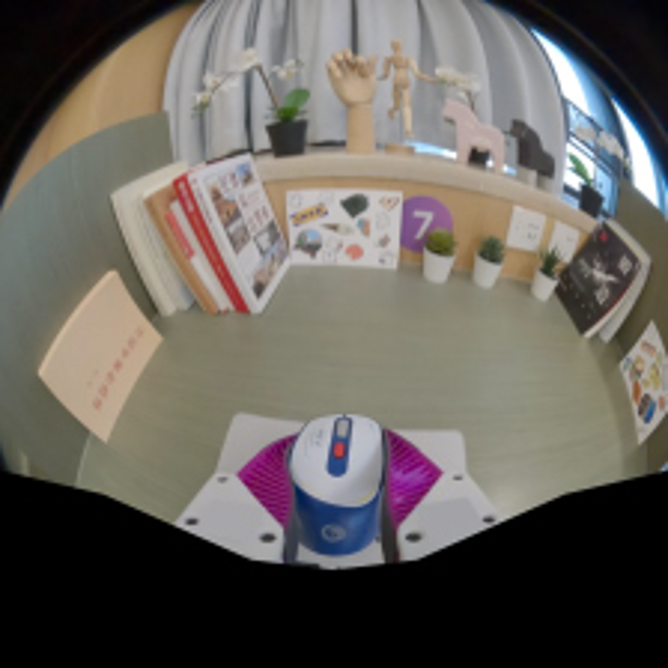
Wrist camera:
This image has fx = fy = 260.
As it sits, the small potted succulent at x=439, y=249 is 9.1 cm tall.
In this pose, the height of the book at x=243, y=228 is 22.6 cm.
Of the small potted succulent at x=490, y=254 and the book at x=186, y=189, the small potted succulent is less tall.
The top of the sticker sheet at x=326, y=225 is 13.7 cm above the table.
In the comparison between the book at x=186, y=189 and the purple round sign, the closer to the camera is the book.
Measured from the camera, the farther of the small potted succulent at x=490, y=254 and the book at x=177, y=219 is the small potted succulent.
